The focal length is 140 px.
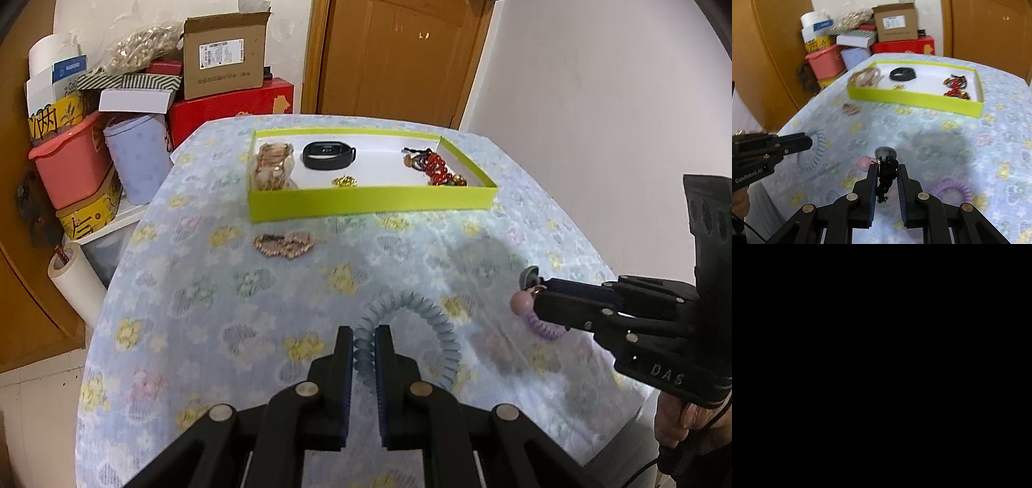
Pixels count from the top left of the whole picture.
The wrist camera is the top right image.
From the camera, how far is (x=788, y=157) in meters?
0.227

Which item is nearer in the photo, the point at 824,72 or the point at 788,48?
the point at 788,48

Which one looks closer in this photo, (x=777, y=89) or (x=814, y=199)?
(x=814, y=199)

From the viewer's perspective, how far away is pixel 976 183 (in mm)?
138

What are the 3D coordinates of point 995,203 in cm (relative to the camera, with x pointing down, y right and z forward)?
(9.5, 13.7, 11.1)

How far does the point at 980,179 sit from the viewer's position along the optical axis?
14.1 cm

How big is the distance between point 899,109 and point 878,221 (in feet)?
0.624

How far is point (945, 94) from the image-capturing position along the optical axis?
25.2 centimetres

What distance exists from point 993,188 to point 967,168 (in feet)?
0.156

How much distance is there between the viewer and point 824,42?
0.778 meters

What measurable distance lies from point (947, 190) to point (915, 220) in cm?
11.1

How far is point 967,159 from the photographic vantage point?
0.166m

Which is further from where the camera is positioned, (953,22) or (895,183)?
(953,22)

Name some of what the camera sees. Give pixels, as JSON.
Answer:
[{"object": "purple spiral hair tie", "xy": [953, 191]}, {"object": "pink bead", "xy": [865, 164]}]

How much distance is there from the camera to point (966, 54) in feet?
2.749

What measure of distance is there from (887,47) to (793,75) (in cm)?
62.2

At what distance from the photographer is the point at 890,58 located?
0.487 meters

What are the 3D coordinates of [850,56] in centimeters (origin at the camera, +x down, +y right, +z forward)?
(-40.5, -19.4, 81.3)
